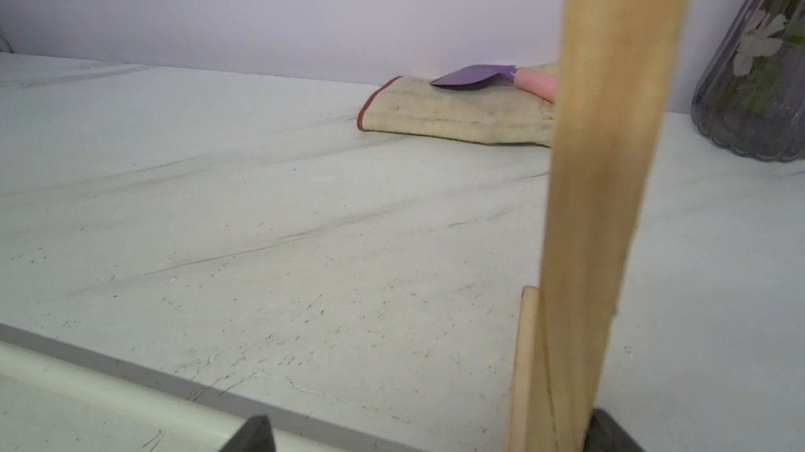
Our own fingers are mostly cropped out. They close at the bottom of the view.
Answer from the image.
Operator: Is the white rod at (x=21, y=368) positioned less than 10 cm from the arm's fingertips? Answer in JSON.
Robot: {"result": false}
